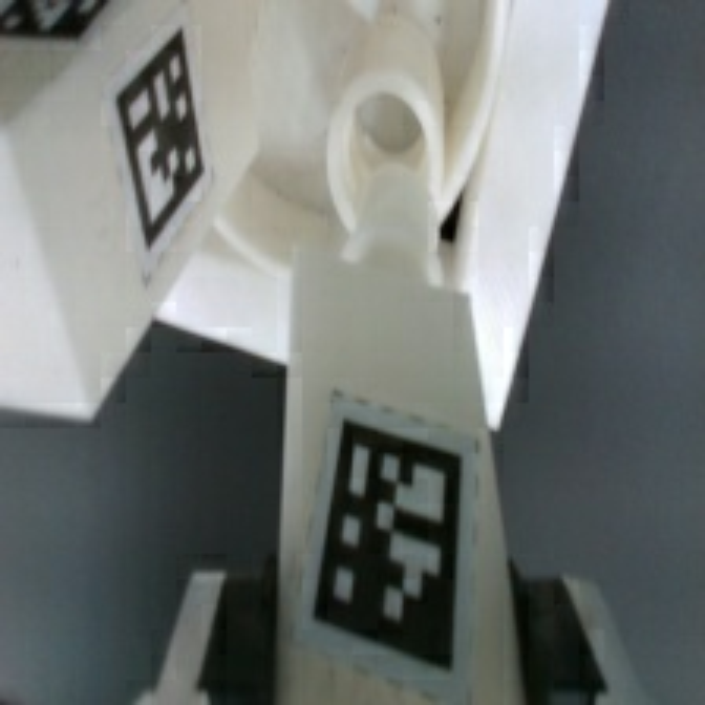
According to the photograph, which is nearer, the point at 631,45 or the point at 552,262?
the point at 631,45

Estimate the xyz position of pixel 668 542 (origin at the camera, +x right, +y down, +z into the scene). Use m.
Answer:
(0.135, 0.048, 0.216)

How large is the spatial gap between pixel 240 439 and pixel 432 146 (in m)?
0.137

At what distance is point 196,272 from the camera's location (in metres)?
0.164

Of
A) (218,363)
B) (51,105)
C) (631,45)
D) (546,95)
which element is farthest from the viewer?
(218,363)

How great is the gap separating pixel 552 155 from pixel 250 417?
0.488ft

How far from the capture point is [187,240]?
11.9 centimetres

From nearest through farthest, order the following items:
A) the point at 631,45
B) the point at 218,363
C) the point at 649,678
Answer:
the point at 631,45
the point at 218,363
the point at 649,678

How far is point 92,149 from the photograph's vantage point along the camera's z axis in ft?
0.306

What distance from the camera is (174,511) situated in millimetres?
265

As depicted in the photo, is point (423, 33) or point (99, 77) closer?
point (99, 77)

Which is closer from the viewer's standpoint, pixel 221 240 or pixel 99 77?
pixel 99 77

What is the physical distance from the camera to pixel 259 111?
6.37 inches

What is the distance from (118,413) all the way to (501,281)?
187mm

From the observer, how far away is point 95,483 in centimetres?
26.7

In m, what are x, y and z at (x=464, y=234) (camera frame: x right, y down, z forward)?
(0.031, -0.018, 0.144)

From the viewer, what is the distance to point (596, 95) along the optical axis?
152 millimetres

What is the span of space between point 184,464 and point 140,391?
0.030 metres

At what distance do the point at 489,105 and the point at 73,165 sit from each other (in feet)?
0.311

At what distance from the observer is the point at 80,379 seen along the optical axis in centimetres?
9.5

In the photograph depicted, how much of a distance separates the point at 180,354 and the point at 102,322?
0.126m

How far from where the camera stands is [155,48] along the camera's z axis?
10.5 centimetres

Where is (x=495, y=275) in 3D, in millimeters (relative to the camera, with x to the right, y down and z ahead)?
(41, -12, 146)
